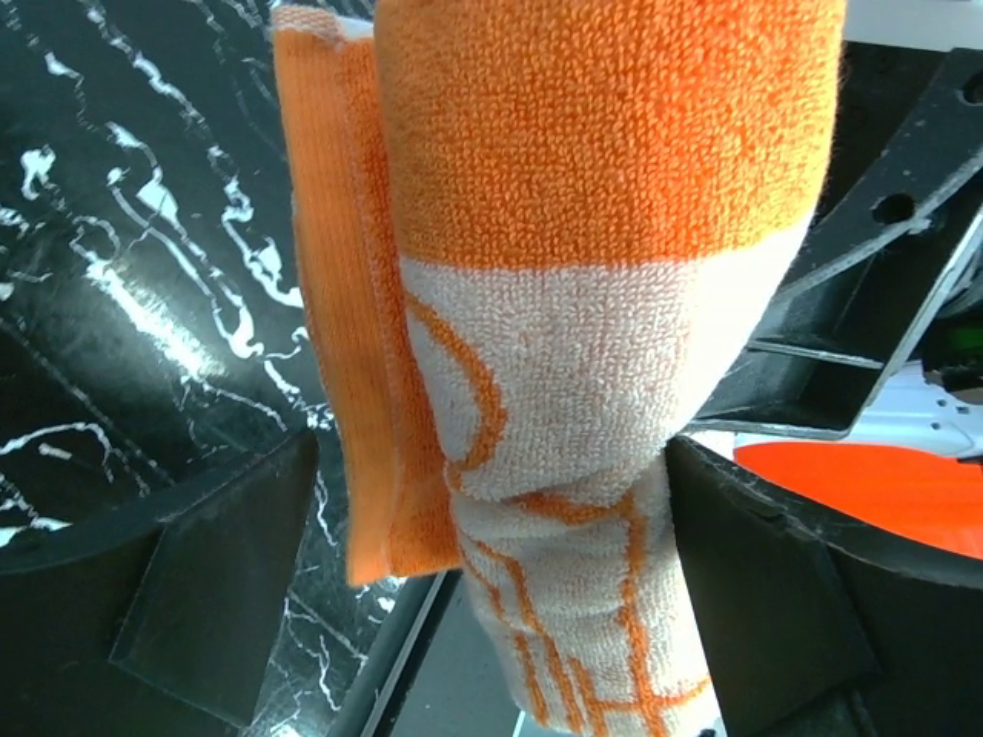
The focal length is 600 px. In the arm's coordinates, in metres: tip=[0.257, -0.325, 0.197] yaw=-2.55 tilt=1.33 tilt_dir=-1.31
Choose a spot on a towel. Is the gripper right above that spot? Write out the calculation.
Towel: at (555, 198)
Going straight down, the gripper lands at: (132, 490)
Gap right in the picture ≈ -0.049 m (measured parallel to the ground, though from here the point appears right of the landing spot)
Gap up in the picture ≈ 0.028 m
Picture right, in the arm's axes = (cos(yaw), sin(yaw)) = (cos(-2.55), sin(-2.55)) = (-0.830, -0.558)
Picture up, in the arm's axes = (-sin(yaw), cos(yaw)) = (0.558, -0.830)
Move = gap right × picture right + gap up × picture up = -0.049 × (-0.830, -0.558) + 0.028 × (0.558, -0.830) = (0.056, 0.004) m
Goal = tip + move = (0.257, -0.325) + (0.056, 0.004) = (0.313, -0.321) m
Length of the move = √(0.056² + 0.004²) = 0.056 m
Lined up (within 0.02 m)? 0.056 ≥ 0.02, so no
